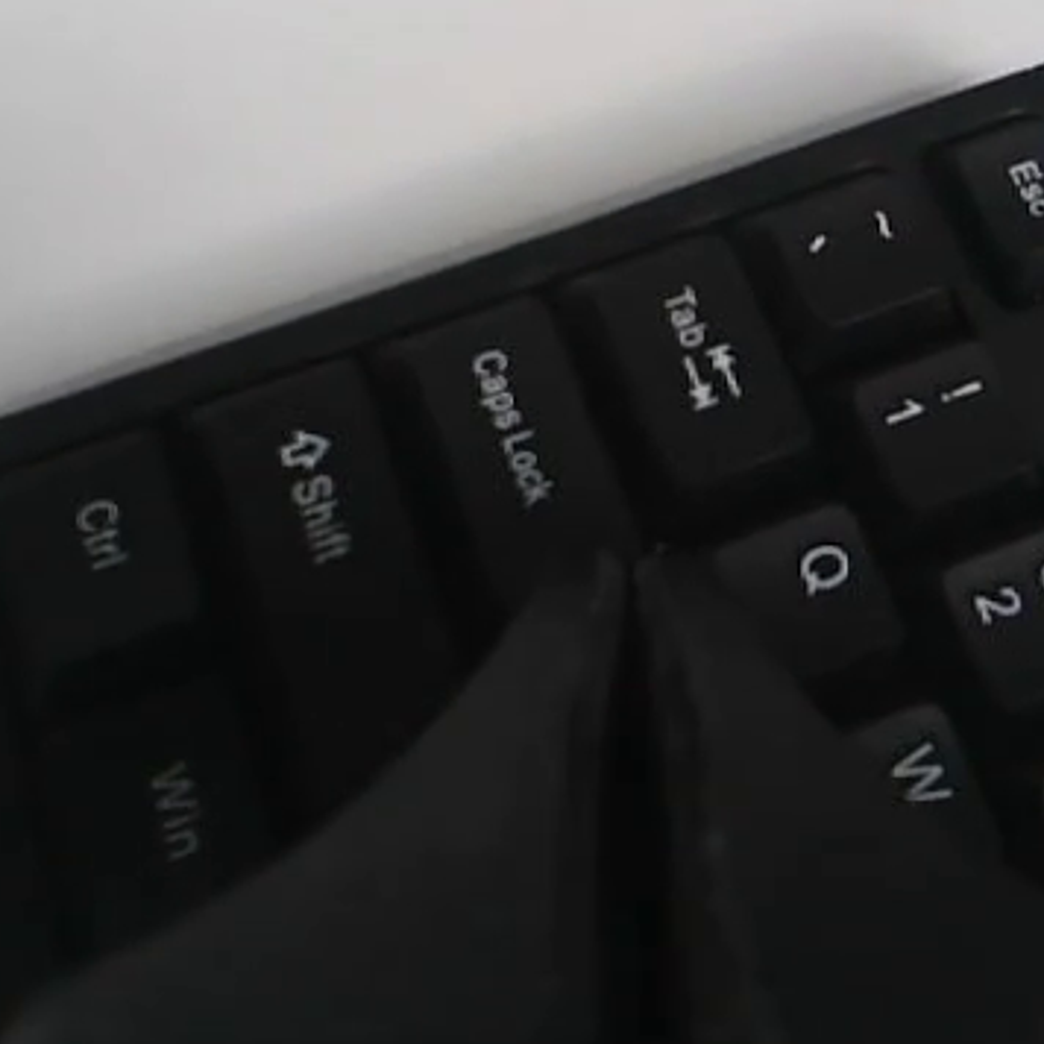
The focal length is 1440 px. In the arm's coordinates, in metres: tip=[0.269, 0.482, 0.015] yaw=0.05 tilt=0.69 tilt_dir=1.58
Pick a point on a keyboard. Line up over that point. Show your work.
Keyboard: at (966, 385)
Spot straight below the gripper: (608, 749)
Offset right in the picture: about 0.033 m
Offset up in the picture: about 0.032 m
Picture right, in the arm's axes = (cos(yaw), sin(yaw)) = (cos(0.05), sin(0.05)) = (0.999, 0.050)
Picture up, in the arm's axes = (-sin(yaw), cos(yaw)) = (-0.050, 0.999)
Move = offset right * picture right + offset up * picture up = 0.033 * (0.999, 0.050) + 0.032 * (-0.050, 0.999) = (0.031, 0.034) m
New position = tip + move = (0.269, 0.482) + (0.031, 0.034) = (0.300, 0.516) m
Distance to move = sqrt(0.031^2 + 0.034^2) = 0.046 m
Lined up before the move (within 0.02 m)? 0.046 >= 0.02, so no
